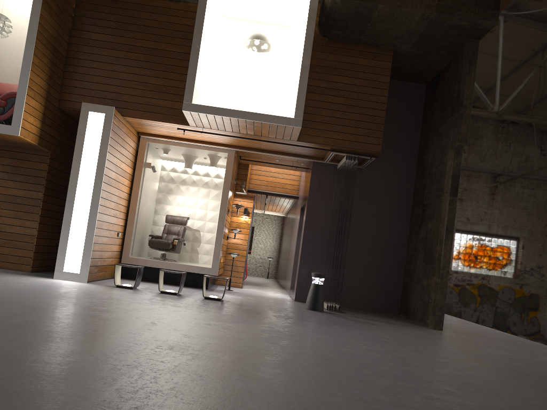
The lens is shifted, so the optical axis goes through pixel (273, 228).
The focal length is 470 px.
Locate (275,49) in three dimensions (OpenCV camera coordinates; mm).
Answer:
(38, -3668, 9705)

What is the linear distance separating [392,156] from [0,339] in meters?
8.59

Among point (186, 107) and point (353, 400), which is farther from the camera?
point (186, 107)

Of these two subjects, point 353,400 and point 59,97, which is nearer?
point 353,400

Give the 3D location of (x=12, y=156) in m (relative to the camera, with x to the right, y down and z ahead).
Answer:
(-4.76, -1.31, 8.61)

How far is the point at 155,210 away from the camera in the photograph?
1157cm

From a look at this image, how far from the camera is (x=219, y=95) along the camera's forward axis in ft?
31.5

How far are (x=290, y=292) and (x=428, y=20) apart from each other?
6409 millimetres

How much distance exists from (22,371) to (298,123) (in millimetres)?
6054

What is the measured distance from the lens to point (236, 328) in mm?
5381

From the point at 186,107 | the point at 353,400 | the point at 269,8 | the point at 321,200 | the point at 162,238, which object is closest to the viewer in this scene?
the point at 353,400

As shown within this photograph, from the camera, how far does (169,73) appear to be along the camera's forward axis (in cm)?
881

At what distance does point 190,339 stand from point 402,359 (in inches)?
84.9

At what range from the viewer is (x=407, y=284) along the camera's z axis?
985cm

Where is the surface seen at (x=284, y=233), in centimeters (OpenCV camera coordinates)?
(41, 19, 1790)

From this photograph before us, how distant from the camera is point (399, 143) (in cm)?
1032

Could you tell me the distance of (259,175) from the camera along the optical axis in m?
13.2

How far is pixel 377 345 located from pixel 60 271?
18.0ft

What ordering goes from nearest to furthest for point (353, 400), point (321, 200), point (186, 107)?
1. point (353, 400)
2. point (186, 107)
3. point (321, 200)

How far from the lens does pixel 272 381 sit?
328 cm

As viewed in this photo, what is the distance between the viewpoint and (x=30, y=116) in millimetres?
7750

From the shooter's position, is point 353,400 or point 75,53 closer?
point 353,400

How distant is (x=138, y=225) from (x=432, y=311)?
6.21 m
